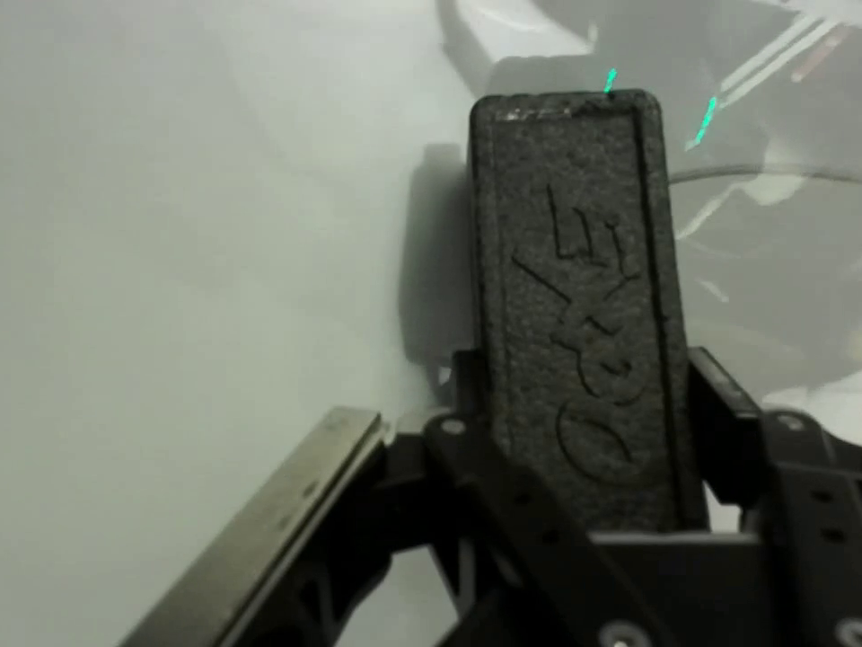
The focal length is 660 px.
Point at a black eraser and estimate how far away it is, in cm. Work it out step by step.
Location: (574, 226)
Opposite edges: (477, 326), (680, 303)
Size in pixels = sqrt((680 - 477)**2 + (326 - 303)**2) = 204 px
Actual size ~ 4.9 cm
Distance from the camera = focal length * actual size / size in pixels = 660 * 4.9 / 204 = 15.9 cm
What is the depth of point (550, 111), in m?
0.17
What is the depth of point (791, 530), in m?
0.09
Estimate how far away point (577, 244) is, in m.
0.16
